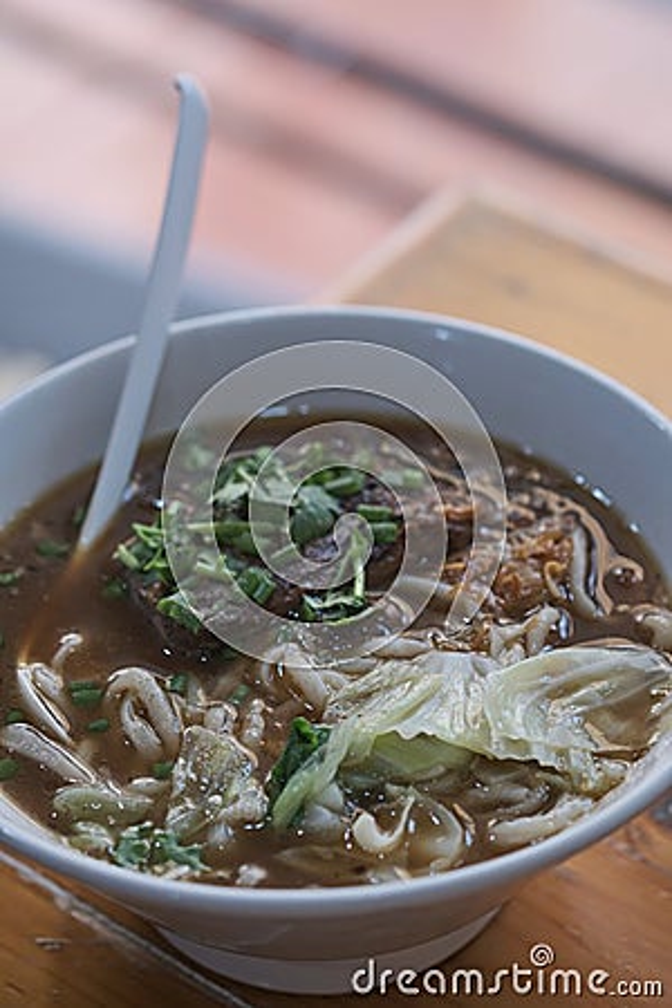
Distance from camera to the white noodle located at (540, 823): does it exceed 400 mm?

Yes

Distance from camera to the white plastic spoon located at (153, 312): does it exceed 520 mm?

Yes

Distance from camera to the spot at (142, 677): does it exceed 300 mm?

Yes

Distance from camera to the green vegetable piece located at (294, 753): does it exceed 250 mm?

Yes

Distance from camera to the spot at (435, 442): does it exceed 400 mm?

Yes

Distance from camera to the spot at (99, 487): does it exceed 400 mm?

Yes

